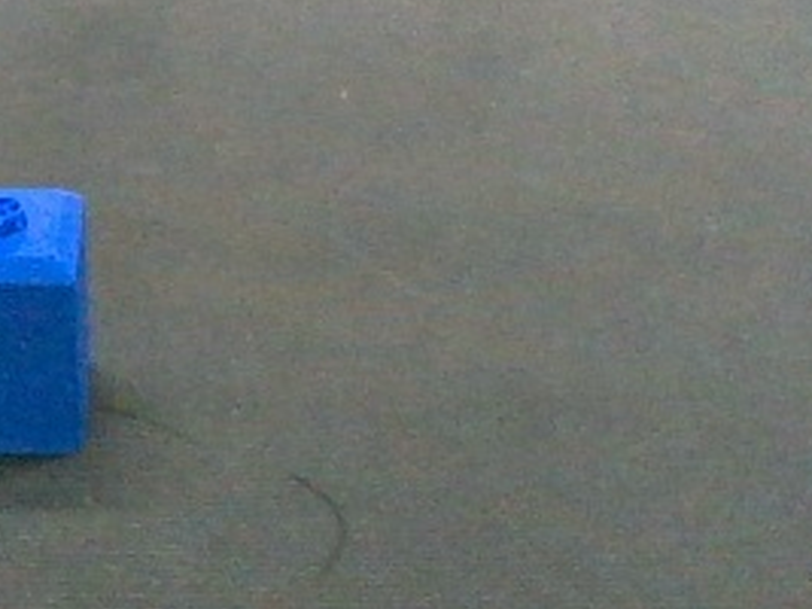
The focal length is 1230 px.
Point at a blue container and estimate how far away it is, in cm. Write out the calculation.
Position in the image: (1, 272)
Edge pixels: (3, 190), (3, 455)
Span in pixels = 455 - 190 = 265 px
Real span ≈ 8.3 cm
Depth = focal length · real span / span in pixels = 1230 · 8.3 / 265 = 38.5 cm
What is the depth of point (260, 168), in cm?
54.5
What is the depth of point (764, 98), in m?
0.631
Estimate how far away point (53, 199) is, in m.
0.380
